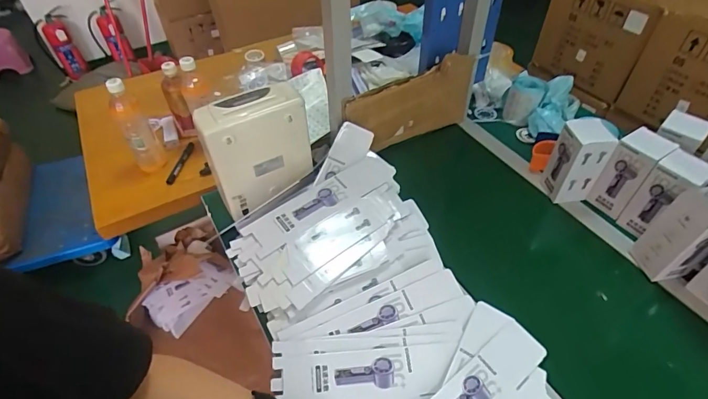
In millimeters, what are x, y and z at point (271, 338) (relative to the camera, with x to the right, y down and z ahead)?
(-128, 216, 636)

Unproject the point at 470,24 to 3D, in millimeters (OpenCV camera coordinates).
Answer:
(248, -371, 868)

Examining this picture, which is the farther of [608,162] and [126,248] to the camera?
[126,248]

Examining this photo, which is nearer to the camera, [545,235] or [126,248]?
[545,235]

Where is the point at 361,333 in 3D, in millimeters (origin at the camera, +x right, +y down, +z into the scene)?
(11, 210, 643)

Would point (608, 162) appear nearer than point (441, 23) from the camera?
Yes

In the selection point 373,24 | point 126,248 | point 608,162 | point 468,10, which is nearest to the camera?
point 608,162

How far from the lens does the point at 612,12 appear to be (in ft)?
4.344

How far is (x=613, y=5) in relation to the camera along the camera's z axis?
4.314 feet

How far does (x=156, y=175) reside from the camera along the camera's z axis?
0.943 m

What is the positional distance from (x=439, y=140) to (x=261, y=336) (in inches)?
36.54

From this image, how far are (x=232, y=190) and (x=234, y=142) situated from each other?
115 millimetres

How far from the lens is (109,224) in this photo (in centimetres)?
87.6

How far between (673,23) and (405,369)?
130.2 cm

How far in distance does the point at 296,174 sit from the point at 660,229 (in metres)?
0.659

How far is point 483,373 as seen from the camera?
2.009 ft

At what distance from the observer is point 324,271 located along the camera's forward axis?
0.671 meters

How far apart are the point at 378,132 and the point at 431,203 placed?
0.233 metres

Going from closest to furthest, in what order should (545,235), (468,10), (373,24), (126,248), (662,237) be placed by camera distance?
(662,237) < (468,10) < (545,235) < (373,24) < (126,248)

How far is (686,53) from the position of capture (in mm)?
1214

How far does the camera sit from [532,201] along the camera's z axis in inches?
37.23

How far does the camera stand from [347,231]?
710 mm

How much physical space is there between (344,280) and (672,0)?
1.324 metres
